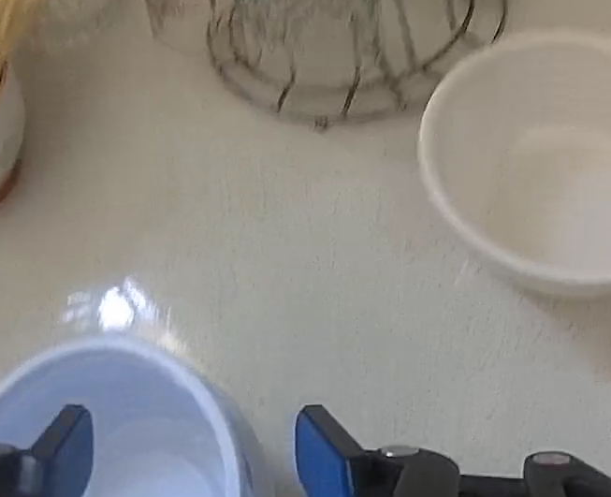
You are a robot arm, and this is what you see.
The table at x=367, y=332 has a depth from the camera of 10.9 in.
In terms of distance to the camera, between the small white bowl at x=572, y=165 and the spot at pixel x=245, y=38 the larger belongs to the spot at pixel x=245, y=38.
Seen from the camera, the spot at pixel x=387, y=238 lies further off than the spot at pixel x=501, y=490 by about 8.1 in.
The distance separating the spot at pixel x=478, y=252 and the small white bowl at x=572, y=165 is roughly 3.6 in.
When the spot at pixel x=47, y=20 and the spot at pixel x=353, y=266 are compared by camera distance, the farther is the spot at pixel x=47, y=20.
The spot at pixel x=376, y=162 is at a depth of 12.7 in.
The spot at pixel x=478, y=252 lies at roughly 9.2 in from the camera.
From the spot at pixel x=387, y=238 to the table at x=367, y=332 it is 1.8 in.
